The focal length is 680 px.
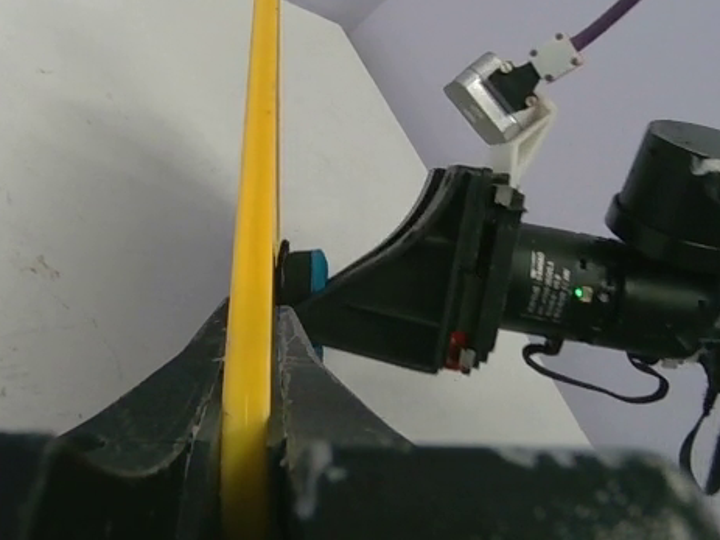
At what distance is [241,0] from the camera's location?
706 millimetres

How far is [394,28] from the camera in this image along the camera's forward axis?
0.91 meters

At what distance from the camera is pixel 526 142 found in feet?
1.11

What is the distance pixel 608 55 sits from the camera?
2.535 feet

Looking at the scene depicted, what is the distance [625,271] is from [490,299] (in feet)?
0.21

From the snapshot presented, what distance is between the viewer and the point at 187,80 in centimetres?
53.2

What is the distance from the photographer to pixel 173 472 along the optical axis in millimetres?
59

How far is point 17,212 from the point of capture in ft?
1.10

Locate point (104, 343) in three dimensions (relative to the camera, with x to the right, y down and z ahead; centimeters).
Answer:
(-13.2, 3.8, 33.8)

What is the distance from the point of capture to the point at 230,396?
0.09 meters

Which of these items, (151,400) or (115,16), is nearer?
(151,400)

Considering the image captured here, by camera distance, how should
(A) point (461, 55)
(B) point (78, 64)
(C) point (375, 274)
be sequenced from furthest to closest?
1. (A) point (461, 55)
2. (B) point (78, 64)
3. (C) point (375, 274)

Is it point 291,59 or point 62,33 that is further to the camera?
point 291,59

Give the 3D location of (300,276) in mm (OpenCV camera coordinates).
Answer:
(-30, 3, 335)

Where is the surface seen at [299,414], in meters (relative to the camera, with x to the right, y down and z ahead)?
(-0.008, 0.018, 0.086)

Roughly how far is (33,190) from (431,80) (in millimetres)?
636

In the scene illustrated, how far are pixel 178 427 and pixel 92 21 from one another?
47.7cm

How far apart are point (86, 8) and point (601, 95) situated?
56.2cm

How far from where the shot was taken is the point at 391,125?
840mm

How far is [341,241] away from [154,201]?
0.20m

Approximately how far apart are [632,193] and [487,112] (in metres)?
0.08

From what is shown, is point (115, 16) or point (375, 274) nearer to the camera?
point (375, 274)

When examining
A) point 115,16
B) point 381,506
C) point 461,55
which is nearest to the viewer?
point 381,506
